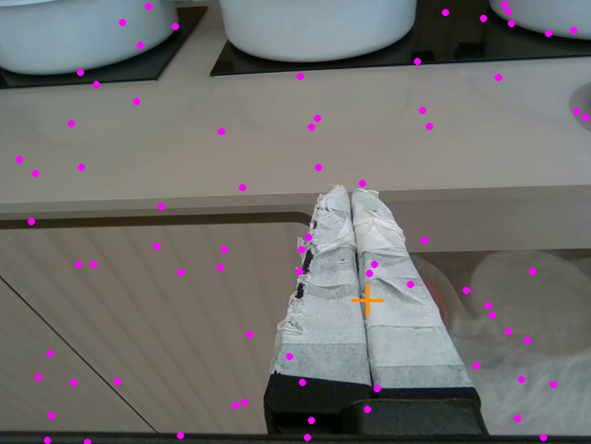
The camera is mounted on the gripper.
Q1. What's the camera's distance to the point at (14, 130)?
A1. 534 mm.

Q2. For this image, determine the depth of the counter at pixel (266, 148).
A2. 441 mm.

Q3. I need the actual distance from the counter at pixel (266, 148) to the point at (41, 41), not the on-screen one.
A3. 416 mm.

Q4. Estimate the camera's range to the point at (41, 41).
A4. 601 mm.

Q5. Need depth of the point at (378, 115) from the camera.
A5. 469 mm.

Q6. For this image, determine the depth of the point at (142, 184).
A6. 417 mm.

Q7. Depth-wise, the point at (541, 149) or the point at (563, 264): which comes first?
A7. The point at (541, 149).

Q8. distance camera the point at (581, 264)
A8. 775 mm.

